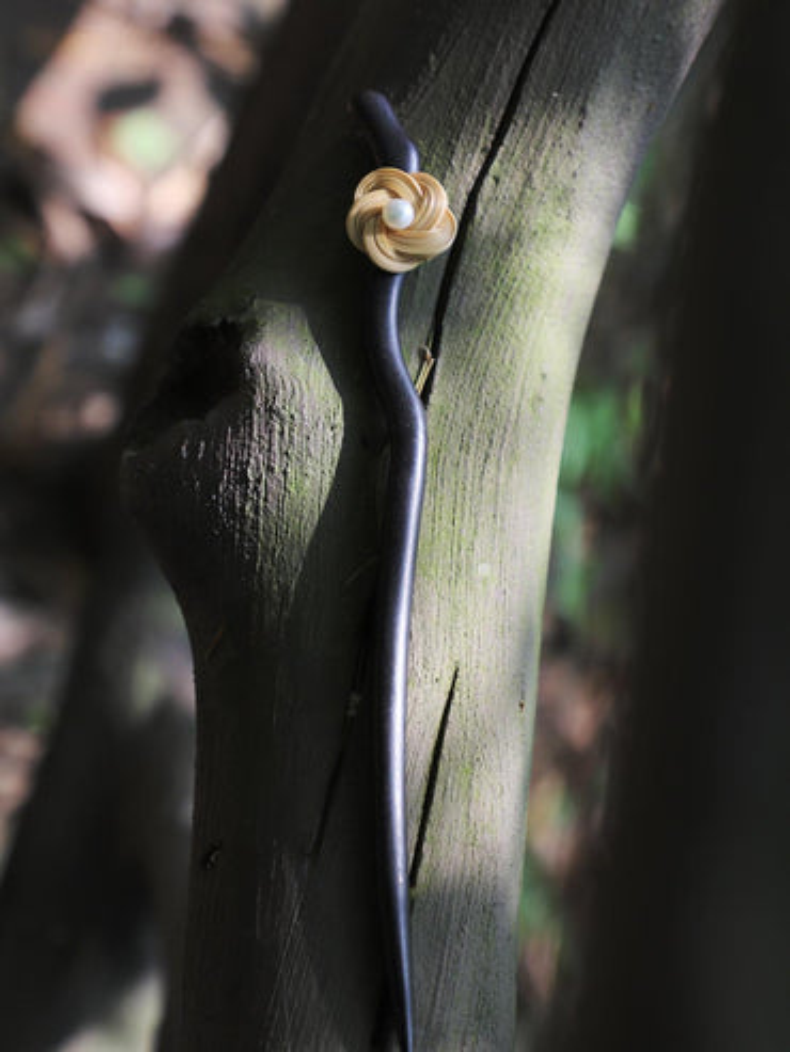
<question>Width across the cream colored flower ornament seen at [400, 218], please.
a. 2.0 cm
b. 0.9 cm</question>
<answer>a. 2.0 cm</answer>
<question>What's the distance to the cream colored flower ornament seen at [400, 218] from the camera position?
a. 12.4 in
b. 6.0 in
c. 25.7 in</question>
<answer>a. 12.4 in</answer>
